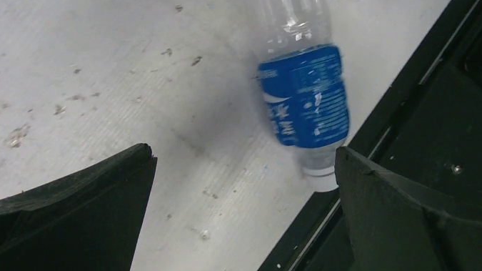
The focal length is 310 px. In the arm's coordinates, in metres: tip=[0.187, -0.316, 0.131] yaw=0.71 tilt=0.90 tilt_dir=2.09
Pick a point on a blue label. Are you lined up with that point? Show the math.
Blue label: at (300, 76)
Where the gripper would land, going straight down: (217, 134)
Gap right in the picture ≈ 0.051 m
Gap up in the picture ≈ 0.044 m
Picture right, in the arm's axes = (cos(yaw), sin(yaw)) = (cos(0.71), sin(0.71)) = (0.758, 0.652)
Picture up, in the arm's axes = (-sin(yaw), cos(yaw)) = (-0.652, 0.758)
Move = gap right × picture right + gap up × picture up = 0.051 × (0.758, 0.652) + 0.044 × (-0.652, 0.758) = (0.010, 0.067) m
Goal = tip + move = (0.187, -0.316) + (0.010, 0.067) = (0.197, -0.249) m
Length of the move = √(0.010² + 0.067²) = 0.068 m
Lined up (within 0.02 m)? 0.068 ≥ 0.02, so no
